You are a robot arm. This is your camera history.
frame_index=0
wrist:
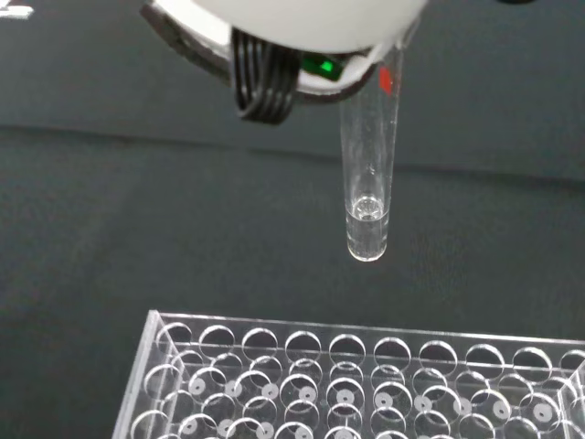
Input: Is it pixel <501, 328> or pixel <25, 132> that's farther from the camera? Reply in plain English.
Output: Of pixel <501, 328> and pixel <25, 132>, the more distant from the viewpoint is pixel <25, 132>.
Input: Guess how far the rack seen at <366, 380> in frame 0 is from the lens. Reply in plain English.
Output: Relative to the camera, the rack seen at <366, 380> in frame 0 sits at a depth of 0.356 m.
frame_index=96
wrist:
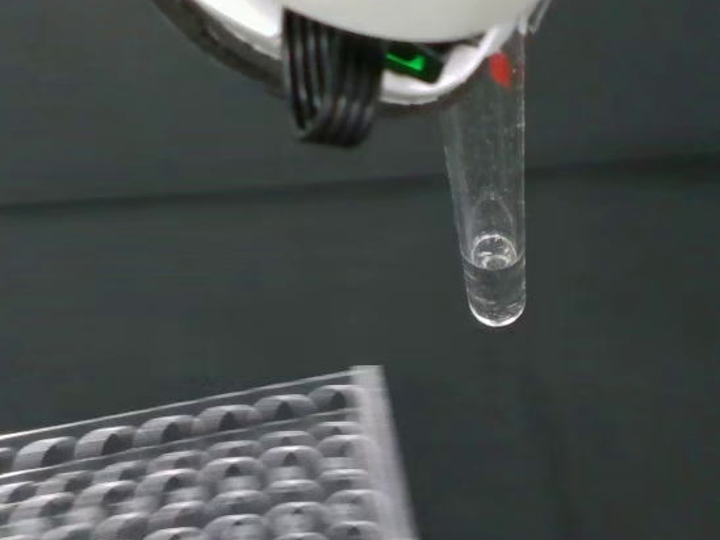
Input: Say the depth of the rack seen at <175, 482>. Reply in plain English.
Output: The rack seen at <175, 482> lies at roughly 0.394 m from the camera.
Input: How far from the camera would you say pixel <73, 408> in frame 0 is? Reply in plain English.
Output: Pixel <73, 408> in frame 0 appears at a camera distance of 0.361 m.
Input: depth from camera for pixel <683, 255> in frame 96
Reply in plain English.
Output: Pixel <683, 255> in frame 96 has a depth from the camera of 0.500 m.
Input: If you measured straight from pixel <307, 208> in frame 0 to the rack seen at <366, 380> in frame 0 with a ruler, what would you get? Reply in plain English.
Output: The 3D distance between pixel <307, 208> in frame 0 and the rack seen at <366, 380> in frame 0 comes to 0.152 m.
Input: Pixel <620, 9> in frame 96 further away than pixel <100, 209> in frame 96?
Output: yes
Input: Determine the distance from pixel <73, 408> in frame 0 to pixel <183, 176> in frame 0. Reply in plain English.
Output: Measured point to point, pixel <73, 408> in frame 0 and pixel <183, 176> in frame 0 are 0.204 m apart.
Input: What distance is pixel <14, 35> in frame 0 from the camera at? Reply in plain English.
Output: From the lens, pixel <14, 35> in frame 0 is about 0.627 m away.
